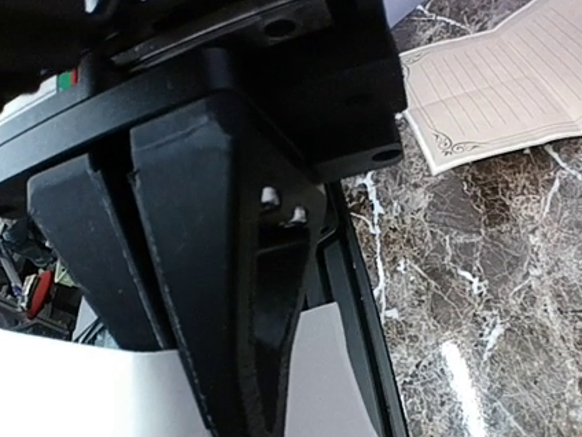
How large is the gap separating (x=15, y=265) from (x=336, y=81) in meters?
3.77

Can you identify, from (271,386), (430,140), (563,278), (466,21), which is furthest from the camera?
(466,21)

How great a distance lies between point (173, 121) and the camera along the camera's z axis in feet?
0.24

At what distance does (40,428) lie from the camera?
0.310 ft

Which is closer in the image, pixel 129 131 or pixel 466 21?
pixel 129 131

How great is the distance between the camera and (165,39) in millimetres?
82

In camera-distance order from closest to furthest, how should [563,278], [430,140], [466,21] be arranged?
1. [563,278]
2. [430,140]
3. [466,21]

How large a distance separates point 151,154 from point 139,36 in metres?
0.03

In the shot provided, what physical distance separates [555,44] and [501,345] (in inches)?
10.84

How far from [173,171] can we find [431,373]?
29.3cm

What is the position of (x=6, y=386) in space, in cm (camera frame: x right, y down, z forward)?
(-7.3, 4.3, 10.0)

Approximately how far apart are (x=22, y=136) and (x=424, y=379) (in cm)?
30.6

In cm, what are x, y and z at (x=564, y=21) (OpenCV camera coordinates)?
(26.1, -18.8, 37.0)

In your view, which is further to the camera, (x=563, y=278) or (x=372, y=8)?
(x=563, y=278)

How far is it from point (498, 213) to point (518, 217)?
0.02 meters

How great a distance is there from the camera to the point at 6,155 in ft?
0.27

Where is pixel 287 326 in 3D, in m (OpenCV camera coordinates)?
(-0.001, 0.025, 0.109)

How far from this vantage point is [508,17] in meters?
0.43

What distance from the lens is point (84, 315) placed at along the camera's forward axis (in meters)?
0.79

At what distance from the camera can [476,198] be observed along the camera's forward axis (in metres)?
0.36

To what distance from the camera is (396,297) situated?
1.219ft

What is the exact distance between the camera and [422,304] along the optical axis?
0.35 meters
